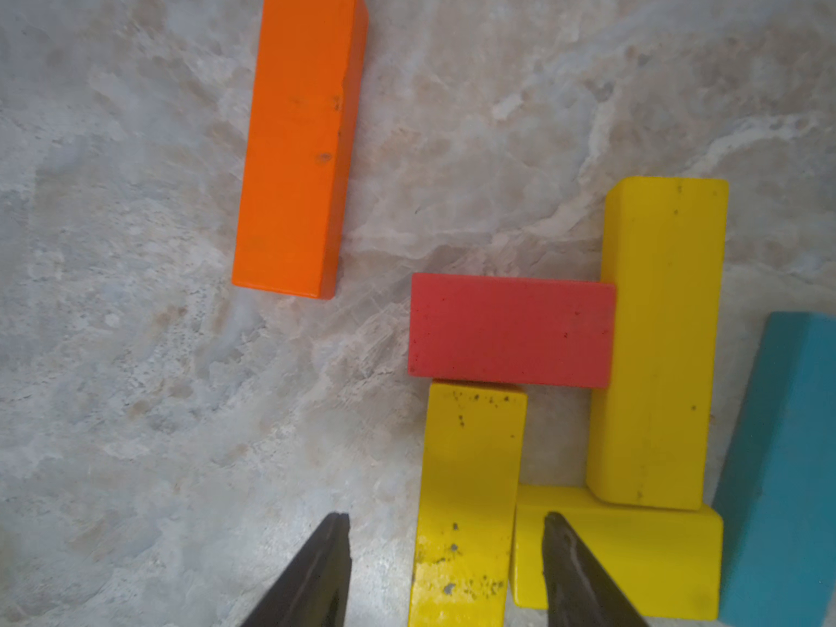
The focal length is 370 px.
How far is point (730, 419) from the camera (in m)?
0.125
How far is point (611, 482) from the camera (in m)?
0.114
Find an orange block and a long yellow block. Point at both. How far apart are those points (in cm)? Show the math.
Orange block: at (299, 137), depth ≈ 11.5 cm
Long yellow block: at (467, 500), depth ≈ 11.6 cm
Difference across the image ≈ 11.9 cm
Depth difference = 11.6 - 11.5 = 0.1 cm
Total distance = √(difference across the image² + depth difference²) = √(11.9² + 0.1²) = 11.9 cm
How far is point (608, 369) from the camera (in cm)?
11.3
